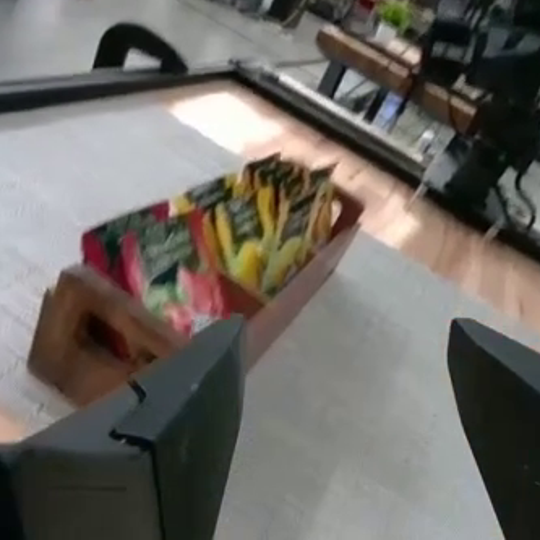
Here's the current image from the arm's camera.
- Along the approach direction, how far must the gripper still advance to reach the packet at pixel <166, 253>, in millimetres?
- ~129 mm
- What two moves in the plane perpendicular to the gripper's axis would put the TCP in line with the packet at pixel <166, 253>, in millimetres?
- 77 mm left; 27 mm down
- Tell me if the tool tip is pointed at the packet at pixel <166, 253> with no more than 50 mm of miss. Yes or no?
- no
